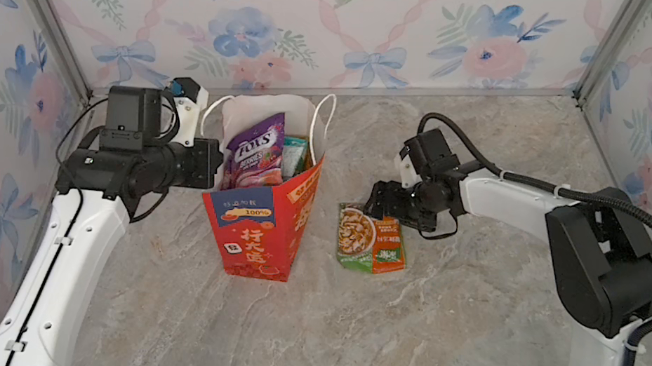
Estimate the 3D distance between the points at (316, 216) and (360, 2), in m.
0.45
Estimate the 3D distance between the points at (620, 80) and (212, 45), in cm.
90.3
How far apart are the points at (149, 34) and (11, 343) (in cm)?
84.4
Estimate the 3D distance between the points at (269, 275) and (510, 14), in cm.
73.7
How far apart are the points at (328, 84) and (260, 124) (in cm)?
42.6
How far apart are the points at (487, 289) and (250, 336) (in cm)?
42.4
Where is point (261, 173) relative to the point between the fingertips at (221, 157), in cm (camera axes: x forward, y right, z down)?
2.5, 5.9, 2.6
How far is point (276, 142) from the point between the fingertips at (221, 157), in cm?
9.3
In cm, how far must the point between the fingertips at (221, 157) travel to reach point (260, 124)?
10.8
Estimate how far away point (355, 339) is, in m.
0.87
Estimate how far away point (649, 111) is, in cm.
104.9
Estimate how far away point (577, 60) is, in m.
1.20
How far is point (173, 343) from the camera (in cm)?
86.7
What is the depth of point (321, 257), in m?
0.97
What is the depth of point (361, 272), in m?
0.95
